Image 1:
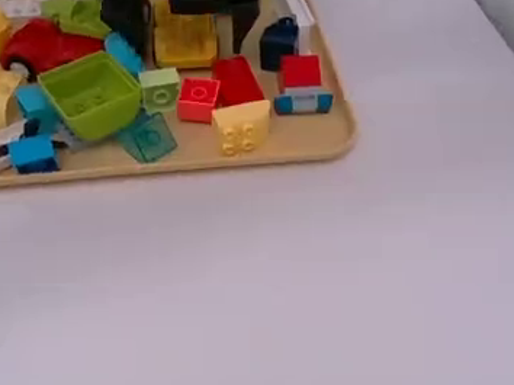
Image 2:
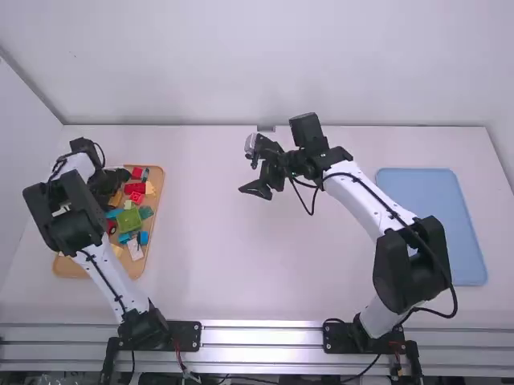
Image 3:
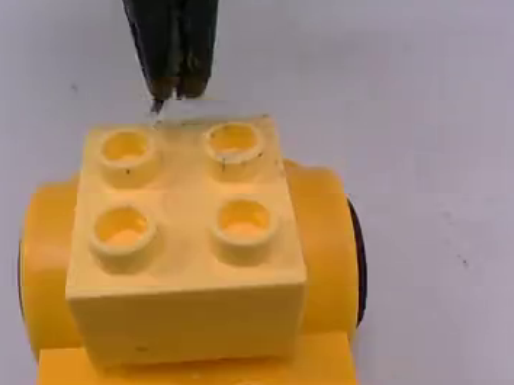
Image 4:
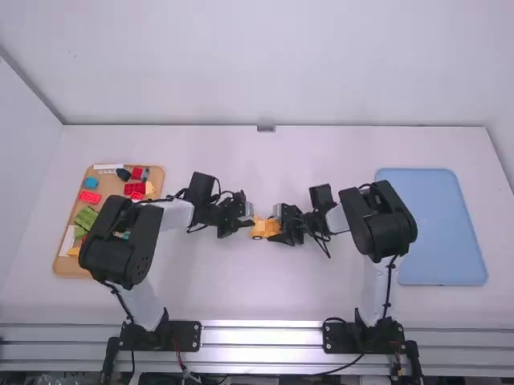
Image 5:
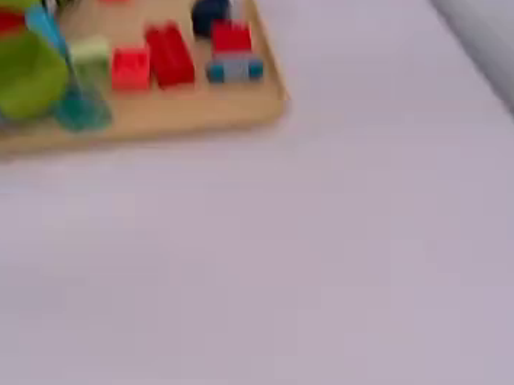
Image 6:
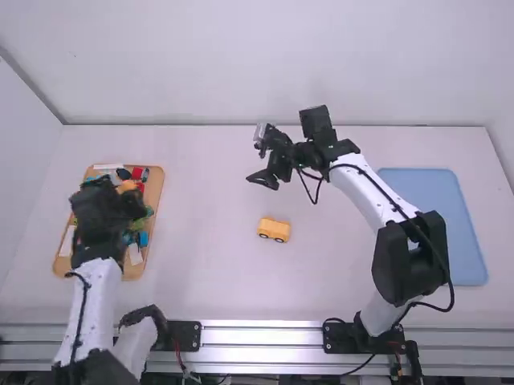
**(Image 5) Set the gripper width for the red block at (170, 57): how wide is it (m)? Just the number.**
0.032

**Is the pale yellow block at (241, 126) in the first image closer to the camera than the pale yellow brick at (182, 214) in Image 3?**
no

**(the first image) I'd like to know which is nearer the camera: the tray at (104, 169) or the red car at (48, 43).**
tray

